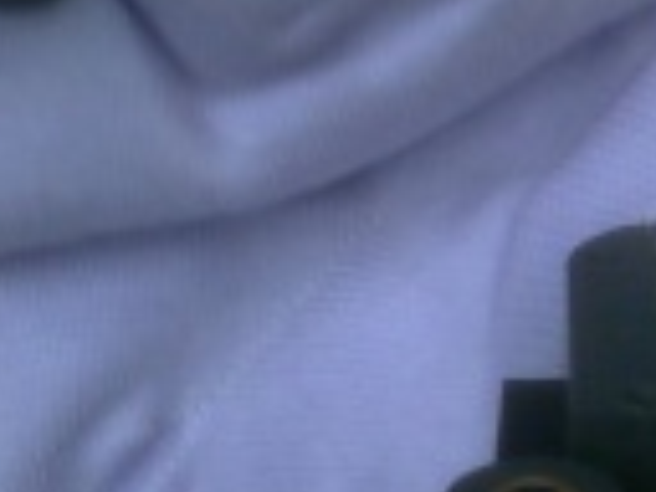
**Question:** distance camera point <340, 161>
In centimeters, please. Answer in a sentence.
**Answer:** The distance between the lens and point <340, 161> is 10.8cm.

**Question:** Depth to point <458, 284>, please. In centimeters, please. Answer in a sentence.
**Answer:** Looking through the camera, point <458, 284> is about 10.7cm away.

**Question:** What's the camera depth reading for point <161, 38> in centimeters? Answer in a sentence.
**Answer:** The camera depth at point <161, 38> is 10.9cm.

